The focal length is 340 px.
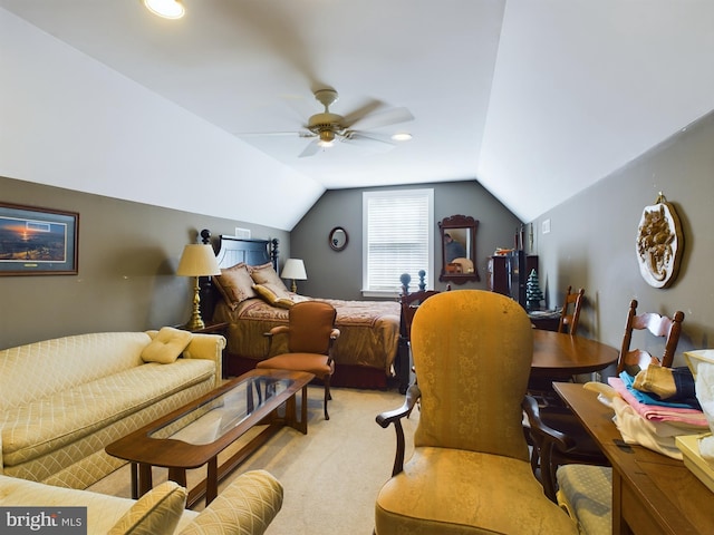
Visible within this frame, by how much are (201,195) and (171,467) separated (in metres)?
3.26

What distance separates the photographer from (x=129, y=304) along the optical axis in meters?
3.39

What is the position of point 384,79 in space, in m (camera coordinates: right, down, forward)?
(0.21, -1.42, 2.58)

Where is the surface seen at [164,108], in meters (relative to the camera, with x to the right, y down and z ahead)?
(-1.65, -1.36, 2.94)

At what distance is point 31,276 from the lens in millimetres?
2592

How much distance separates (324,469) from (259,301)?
253 cm

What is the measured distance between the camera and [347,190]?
6.39 m

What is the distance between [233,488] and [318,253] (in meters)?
5.61

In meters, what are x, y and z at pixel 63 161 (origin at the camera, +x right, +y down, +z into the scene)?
(-2.26, -0.82, 2.63)

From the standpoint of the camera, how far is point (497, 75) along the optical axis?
252cm

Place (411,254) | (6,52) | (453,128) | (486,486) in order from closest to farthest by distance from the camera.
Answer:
(486,486) → (6,52) → (453,128) → (411,254)

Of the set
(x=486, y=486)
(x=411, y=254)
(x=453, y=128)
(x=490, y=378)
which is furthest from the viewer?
(x=411, y=254)

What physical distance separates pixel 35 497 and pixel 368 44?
278cm

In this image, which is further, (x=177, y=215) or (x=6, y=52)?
(x=177, y=215)

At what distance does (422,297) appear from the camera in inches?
140

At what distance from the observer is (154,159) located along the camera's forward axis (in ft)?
10.6

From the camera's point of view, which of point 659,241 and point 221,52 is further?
point 221,52

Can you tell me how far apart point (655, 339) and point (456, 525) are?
1519 millimetres

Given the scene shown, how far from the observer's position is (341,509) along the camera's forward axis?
1.88 metres

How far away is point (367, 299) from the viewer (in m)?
6.29

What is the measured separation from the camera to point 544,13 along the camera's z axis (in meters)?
1.70

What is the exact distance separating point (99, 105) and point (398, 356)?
11.1 feet

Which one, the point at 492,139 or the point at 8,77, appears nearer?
the point at 8,77
